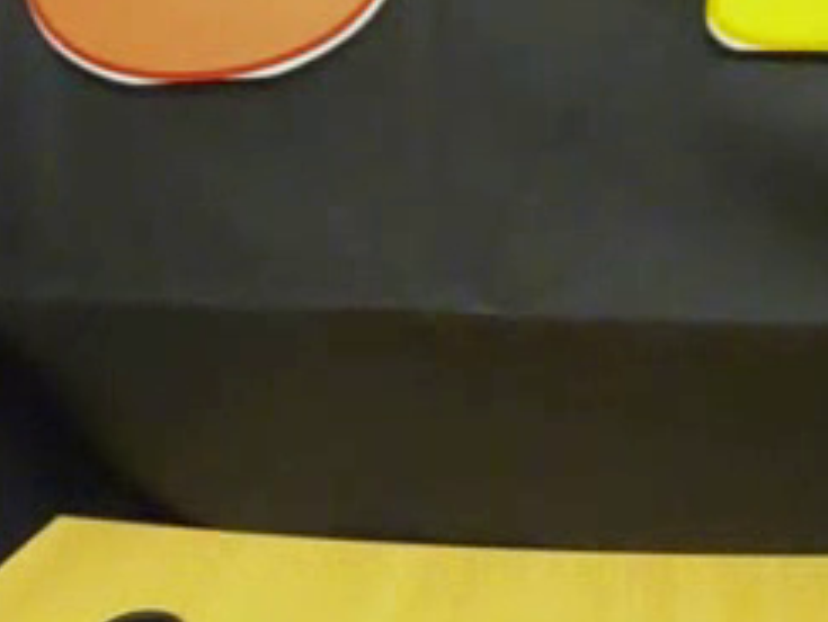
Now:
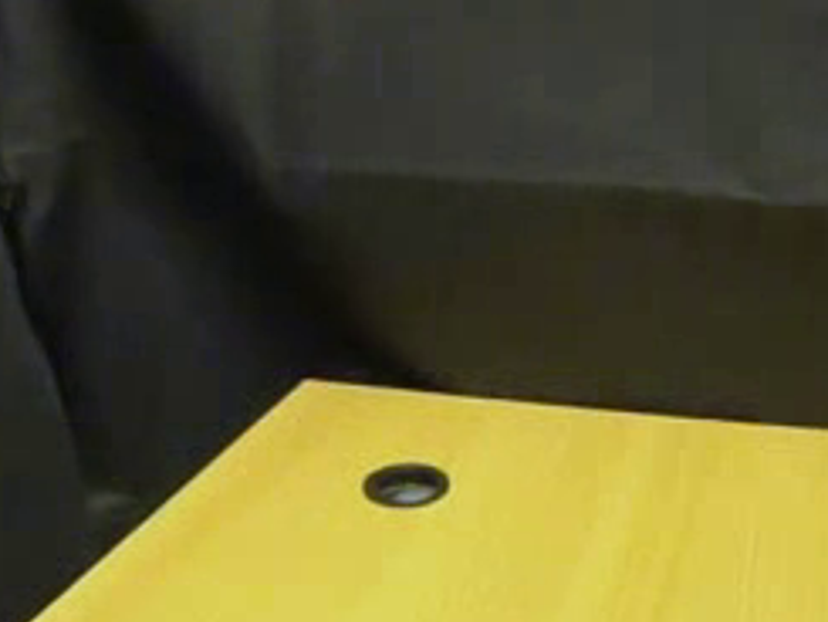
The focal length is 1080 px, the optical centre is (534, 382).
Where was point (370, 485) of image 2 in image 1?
out of view
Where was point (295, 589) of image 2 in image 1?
out of view
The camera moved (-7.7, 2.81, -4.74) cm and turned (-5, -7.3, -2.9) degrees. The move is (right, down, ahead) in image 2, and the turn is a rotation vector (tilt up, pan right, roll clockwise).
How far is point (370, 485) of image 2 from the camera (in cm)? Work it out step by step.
In image 1: out of view, so can't triangulate
Depth ≈ 63.6 cm
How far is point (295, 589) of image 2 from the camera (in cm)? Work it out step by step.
In image 1: out of view, so can't triangulate
Depth ≈ 53.4 cm
